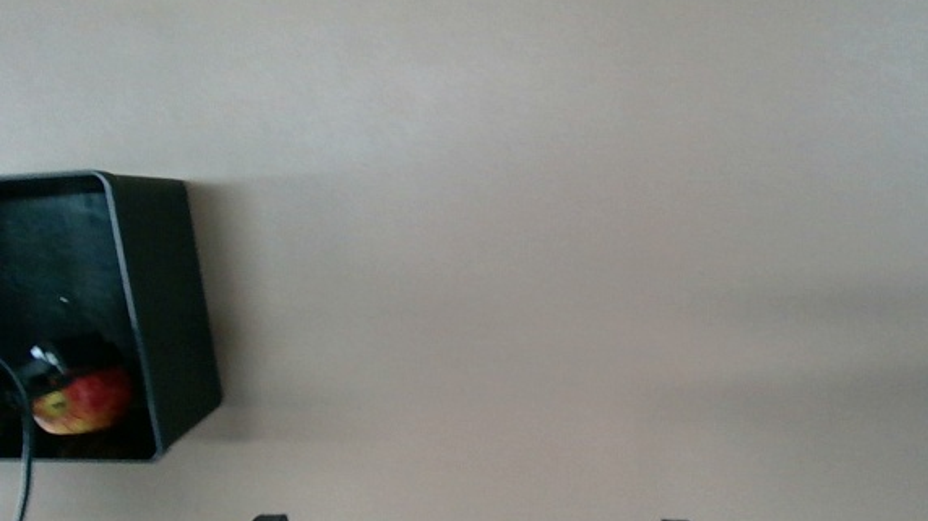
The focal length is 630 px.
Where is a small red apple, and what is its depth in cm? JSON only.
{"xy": [94, 400], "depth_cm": 56.6}
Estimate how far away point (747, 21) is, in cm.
48.1
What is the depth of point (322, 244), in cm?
57.2
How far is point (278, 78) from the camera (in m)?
0.545
